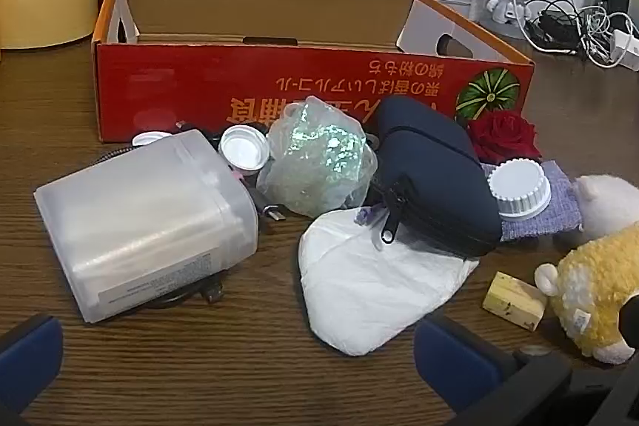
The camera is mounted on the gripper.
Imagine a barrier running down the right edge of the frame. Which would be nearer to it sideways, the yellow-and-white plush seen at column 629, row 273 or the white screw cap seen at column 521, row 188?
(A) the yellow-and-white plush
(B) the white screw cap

A

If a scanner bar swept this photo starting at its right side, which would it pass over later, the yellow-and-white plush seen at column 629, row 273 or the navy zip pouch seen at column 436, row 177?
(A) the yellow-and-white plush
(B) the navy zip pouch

B

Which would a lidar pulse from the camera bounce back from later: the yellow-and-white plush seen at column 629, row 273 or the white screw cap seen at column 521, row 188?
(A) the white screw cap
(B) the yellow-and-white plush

A

